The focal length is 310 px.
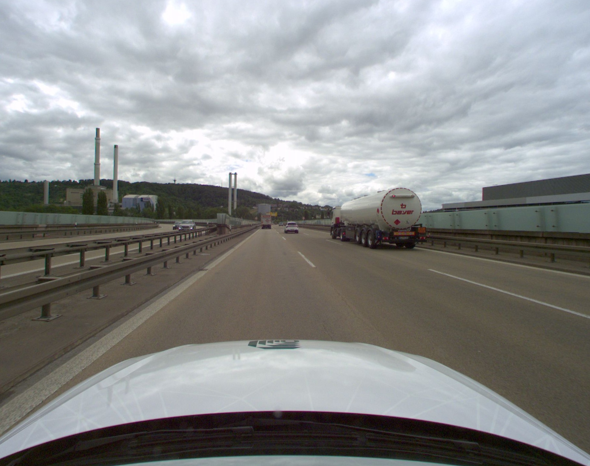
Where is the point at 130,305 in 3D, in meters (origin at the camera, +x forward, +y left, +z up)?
(5.38, 2.95, -1.27)

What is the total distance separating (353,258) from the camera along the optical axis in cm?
1337

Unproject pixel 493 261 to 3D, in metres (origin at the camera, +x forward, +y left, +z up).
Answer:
(12.36, -7.33, -1.04)

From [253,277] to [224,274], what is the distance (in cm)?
103

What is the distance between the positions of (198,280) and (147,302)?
2390 mm

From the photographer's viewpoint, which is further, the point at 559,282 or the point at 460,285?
the point at 559,282

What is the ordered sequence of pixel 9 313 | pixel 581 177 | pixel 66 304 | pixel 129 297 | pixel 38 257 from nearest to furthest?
pixel 9 313, pixel 66 304, pixel 129 297, pixel 38 257, pixel 581 177

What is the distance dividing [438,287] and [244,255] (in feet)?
29.8

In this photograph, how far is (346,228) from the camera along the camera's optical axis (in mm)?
24908

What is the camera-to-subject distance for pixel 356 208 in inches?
846

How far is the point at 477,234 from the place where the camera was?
17.3 m

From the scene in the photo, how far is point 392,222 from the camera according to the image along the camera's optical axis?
1670cm

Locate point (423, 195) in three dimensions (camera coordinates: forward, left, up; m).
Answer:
(16.84, -6.60, 1.96)

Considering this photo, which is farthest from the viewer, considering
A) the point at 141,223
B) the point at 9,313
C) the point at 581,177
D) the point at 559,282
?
the point at 581,177

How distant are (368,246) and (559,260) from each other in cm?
881

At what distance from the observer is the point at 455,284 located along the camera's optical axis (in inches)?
312

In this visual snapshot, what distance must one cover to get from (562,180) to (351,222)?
83.7 metres

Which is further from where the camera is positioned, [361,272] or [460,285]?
[361,272]

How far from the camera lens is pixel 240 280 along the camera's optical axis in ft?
27.3

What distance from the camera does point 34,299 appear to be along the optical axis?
12.3 feet

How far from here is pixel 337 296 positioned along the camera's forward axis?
657cm

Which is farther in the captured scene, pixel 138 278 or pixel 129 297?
pixel 138 278

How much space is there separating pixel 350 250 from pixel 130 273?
1211 cm
